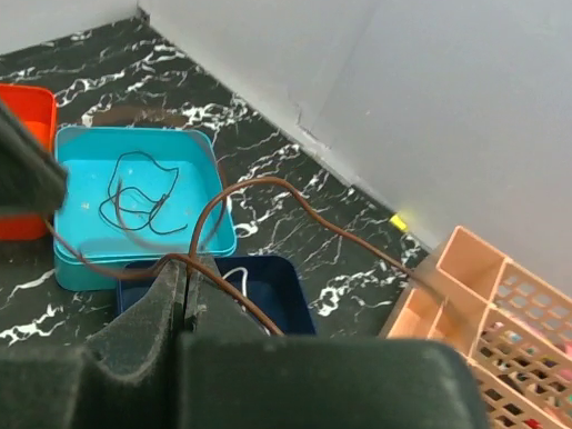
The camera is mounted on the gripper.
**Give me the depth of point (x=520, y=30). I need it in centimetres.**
About 53.1 centimetres.

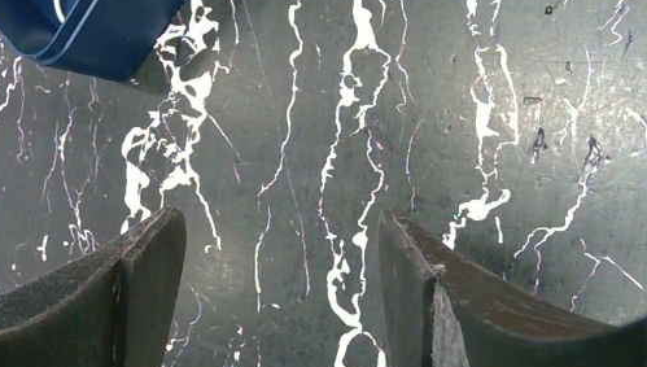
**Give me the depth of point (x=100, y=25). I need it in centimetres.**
About 28.2 centimetres.

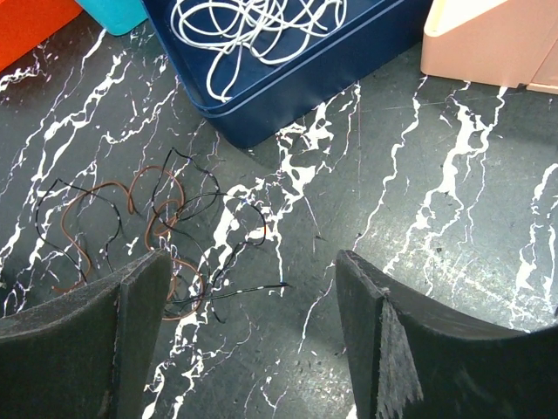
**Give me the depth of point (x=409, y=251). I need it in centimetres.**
About 24.8 centimetres.

